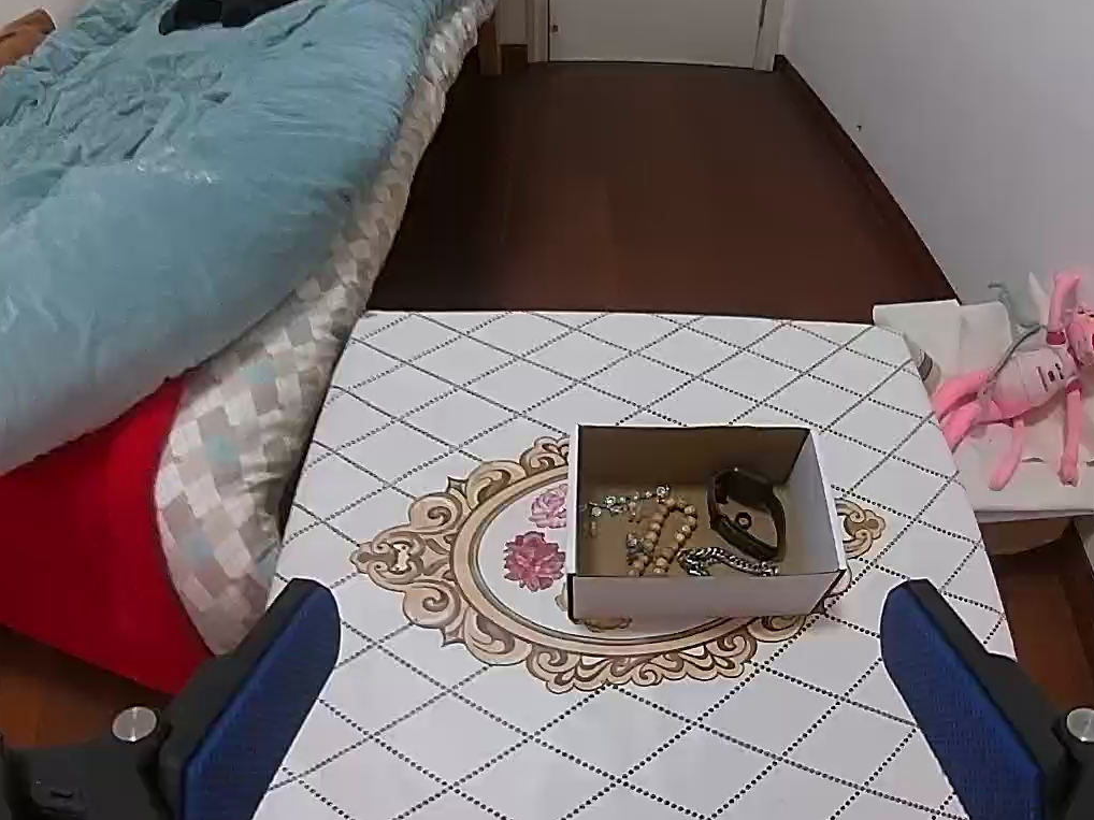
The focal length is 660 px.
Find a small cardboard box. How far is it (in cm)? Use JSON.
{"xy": [609, 459], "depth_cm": 49.6}
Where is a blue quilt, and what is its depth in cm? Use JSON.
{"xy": [138, 192], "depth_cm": 48.2}
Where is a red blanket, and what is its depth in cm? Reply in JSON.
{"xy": [54, 546], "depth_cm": 44.2}
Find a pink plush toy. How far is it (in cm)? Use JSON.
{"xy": [1039, 376], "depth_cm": 86.4}
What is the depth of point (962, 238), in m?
1.247
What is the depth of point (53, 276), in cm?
40.0
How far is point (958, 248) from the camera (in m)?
1.264
